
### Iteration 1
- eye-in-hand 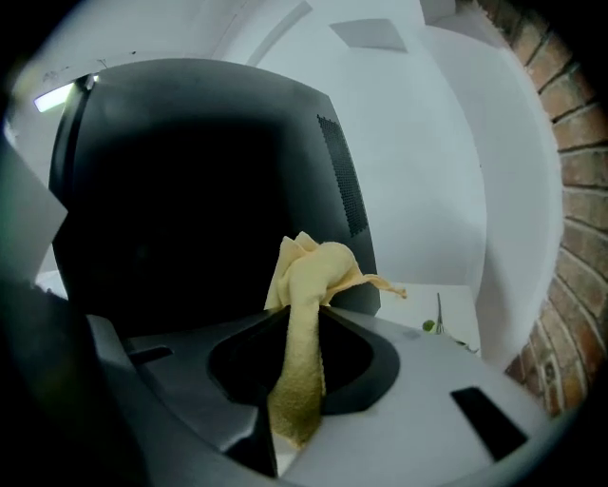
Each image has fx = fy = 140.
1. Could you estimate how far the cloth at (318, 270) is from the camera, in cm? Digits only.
11.1
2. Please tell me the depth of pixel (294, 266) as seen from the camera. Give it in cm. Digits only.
11.4
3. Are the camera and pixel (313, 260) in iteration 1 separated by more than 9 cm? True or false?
true

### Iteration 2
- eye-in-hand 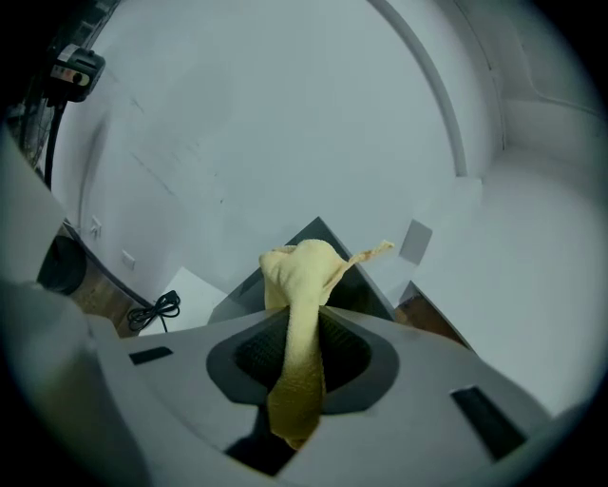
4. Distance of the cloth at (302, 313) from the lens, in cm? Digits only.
10.1
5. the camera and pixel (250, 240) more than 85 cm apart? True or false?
false

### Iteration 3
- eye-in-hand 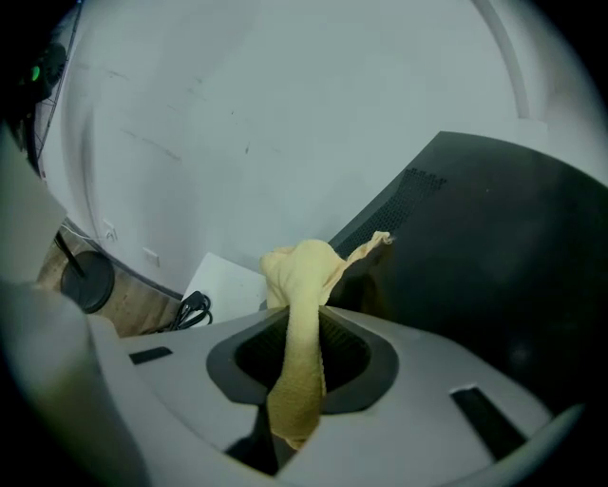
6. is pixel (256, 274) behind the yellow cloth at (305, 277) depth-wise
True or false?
true
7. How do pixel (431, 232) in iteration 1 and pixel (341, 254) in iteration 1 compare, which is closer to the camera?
pixel (341, 254) in iteration 1
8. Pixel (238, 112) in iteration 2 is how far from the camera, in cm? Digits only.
35.9
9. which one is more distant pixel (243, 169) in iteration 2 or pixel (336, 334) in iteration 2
pixel (243, 169) in iteration 2
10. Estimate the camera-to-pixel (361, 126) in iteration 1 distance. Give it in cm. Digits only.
42.1
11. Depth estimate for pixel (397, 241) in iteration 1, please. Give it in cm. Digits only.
45.1
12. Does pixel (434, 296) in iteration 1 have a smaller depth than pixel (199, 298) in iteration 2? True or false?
true
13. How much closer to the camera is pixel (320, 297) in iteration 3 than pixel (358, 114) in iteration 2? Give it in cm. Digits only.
32.4
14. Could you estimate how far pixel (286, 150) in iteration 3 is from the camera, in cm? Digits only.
32.3
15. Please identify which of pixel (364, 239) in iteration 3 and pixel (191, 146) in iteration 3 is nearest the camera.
pixel (364, 239) in iteration 3
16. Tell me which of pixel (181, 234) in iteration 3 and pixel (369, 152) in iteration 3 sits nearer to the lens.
pixel (369, 152) in iteration 3
